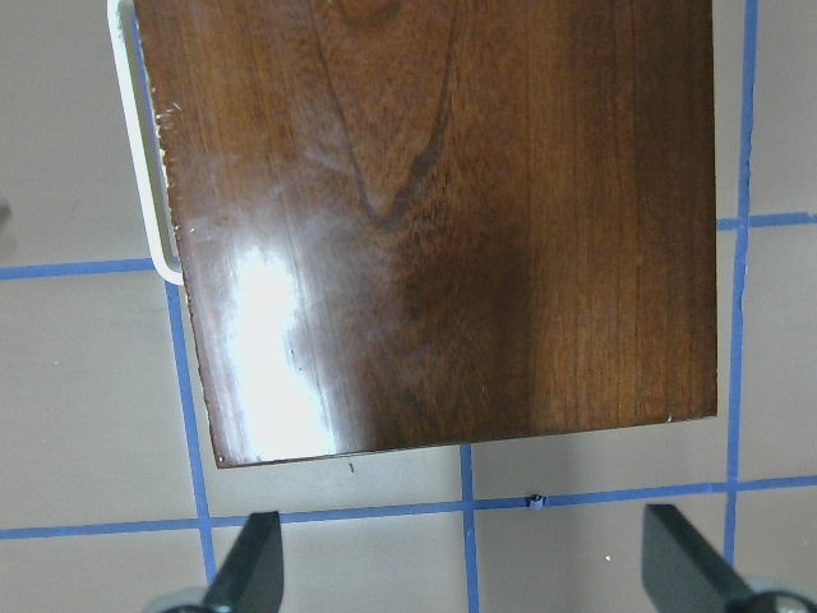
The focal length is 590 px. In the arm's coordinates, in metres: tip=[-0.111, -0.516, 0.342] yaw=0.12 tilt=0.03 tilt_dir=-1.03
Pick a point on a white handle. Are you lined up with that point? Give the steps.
White handle: pixel (143, 169)
Where the gripper would land: (435, 384)
Offset right in the picture ≈ -0.160 m
Offset up in the picture ≈ 0.114 m
Picture right, in the arm's axes = (cos(yaw), sin(yaw)) = (cos(0.12), sin(0.12)) = (0.993, 0.120)
Picture up, in the arm's axes = (-sin(yaw), cos(yaw)) = (-0.120, 0.993)
Move = offset right × picture right + offset up × picture up = -0.160 × (0.993, 0.120) + 0.114 × (-0.120, 0.993) = (-0.173, 0.094) m
Goal = tip + move = (-0.111, -0.516) + (-0.173, 0.094) = (-0.284, -0.422) m
Distance to move = √((-0.173)² + 0.094²) = 0.197 m
Lined up (within 0.02 m)? 0.197 ≥ 0.02, so no
